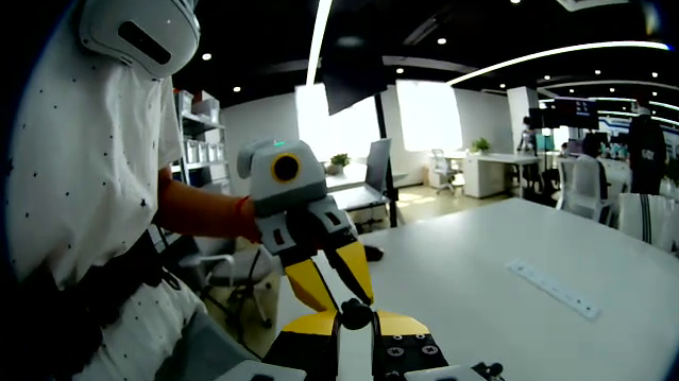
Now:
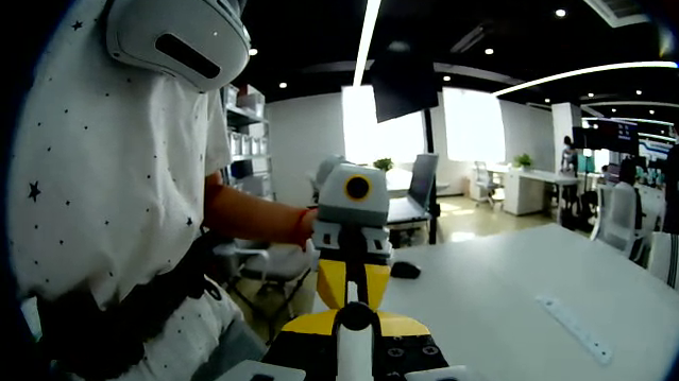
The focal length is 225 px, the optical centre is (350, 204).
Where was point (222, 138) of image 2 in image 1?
[174, 133]
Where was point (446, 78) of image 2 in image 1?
[399, 70]
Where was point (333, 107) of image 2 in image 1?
[287, 108]
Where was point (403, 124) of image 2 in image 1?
[355, 118]
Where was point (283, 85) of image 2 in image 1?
[237, 89]
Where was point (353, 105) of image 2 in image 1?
[306, 104]
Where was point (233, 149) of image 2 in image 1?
[190, 156]
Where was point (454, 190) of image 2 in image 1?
[413, 180]
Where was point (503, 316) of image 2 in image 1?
[475, 286]
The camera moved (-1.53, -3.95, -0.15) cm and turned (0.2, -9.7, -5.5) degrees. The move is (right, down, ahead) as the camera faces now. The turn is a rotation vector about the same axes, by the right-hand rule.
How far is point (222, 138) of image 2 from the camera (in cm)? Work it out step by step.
Same point in image 1: (174, 133)
Lens distortion: too large to triangulate
Estimated depth: about 33.1 cm
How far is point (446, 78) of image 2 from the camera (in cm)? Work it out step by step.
Same point in image 1: (399, 70)
Lens distortion: too large to triangulate
Estimated depth: about 403.6 cm
